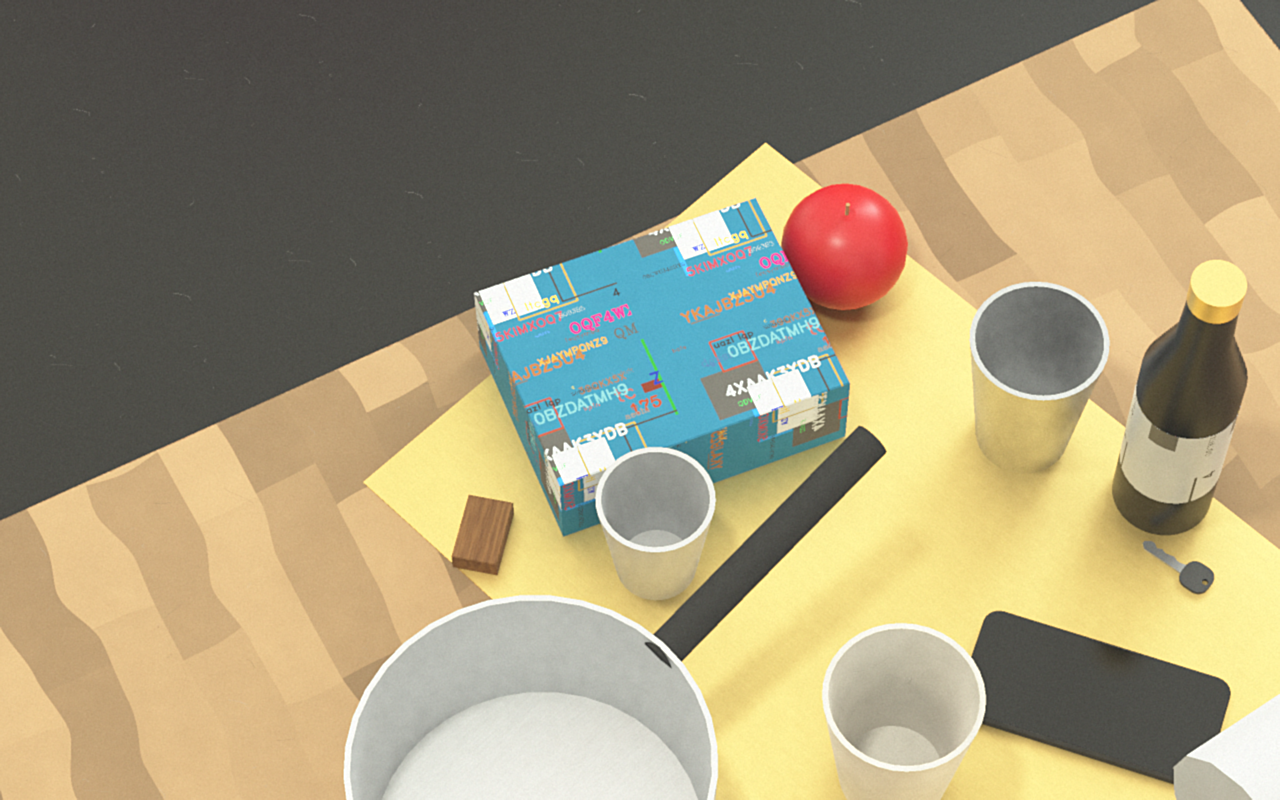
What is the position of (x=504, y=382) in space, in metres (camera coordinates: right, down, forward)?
(-0.082, -0.011, 1.885)

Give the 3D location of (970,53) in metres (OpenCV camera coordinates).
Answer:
(0.304, -0.319, 2.876)

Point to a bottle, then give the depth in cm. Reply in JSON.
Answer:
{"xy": [1184, 409], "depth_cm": 174.3}

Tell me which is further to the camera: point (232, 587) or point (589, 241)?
point (589, 241)

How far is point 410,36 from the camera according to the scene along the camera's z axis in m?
2.892

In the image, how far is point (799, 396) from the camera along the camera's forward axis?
6.043ft

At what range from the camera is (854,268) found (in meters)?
1.894

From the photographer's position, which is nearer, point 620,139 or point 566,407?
point 566,407

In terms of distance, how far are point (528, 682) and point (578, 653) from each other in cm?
5.1

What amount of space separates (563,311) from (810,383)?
0.510ft

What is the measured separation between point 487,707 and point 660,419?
196mm

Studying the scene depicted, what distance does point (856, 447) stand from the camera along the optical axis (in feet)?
5.684

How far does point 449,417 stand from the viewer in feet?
6.271

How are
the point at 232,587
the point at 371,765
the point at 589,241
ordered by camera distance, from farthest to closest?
the point at 589,241, the point at 232,587, the point at 371,765

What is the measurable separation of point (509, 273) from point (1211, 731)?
1106 millimetres

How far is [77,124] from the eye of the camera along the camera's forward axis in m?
2.845

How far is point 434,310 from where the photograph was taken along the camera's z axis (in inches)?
107.80

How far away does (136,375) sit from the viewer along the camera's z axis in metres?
2.707
